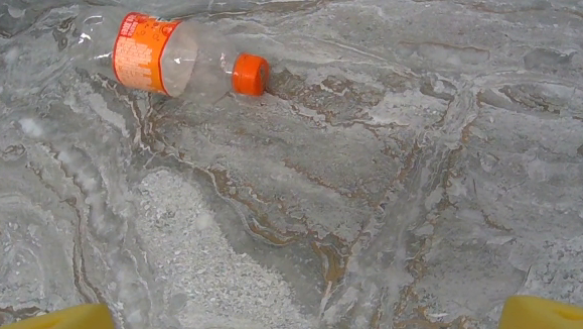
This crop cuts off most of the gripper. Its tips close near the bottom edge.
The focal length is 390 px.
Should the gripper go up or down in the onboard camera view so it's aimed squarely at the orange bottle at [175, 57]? Up.
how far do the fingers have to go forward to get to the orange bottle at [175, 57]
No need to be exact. 23 cm.
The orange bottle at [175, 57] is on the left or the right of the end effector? Left.
